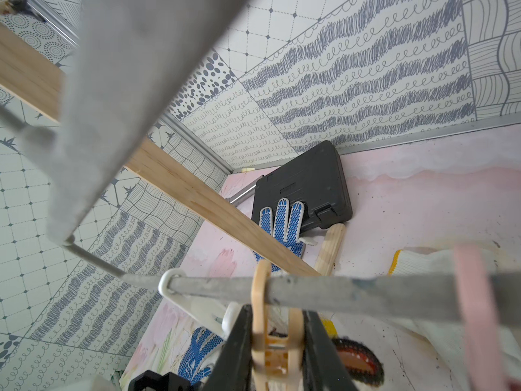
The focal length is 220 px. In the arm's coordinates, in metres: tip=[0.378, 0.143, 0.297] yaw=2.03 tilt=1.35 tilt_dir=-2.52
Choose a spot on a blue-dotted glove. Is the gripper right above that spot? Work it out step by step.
Blue-dotted glove: pixel (287, 234)
Going straight down, the gripper lands at: (275, 315)
Error right in the image ≈ -0.137 m (measured in the arm's xy plane; from this camera angle, the point appears right of the landing spot)
Error up in the image ≈ 0.245 m
Image right, in the arm's axes = (cos(yaw), sin(yaw)) = (cos(2.03), sin(2.03)) = (-0.443, 0.896)
Image up, in the arm's axes = (-sin(yaw), cos(yaw)) = (-0.896, -0.443)
Move = error right × image right + error up × image up = -0.137 × (-0.443, 0.896) + 0.245 × (-0.896, -0.443) = (-0.159, -0.231) m
Goal = tip + move = (0.378, 0.143) + (-0.159, -0.231) = (0.219, -0.088) m
Length of the move = √((-0.159)² + (-0.231)²) = 0.280 m
Lined up (within 0.02 m)? 0.280 ≥ 0.02, so no
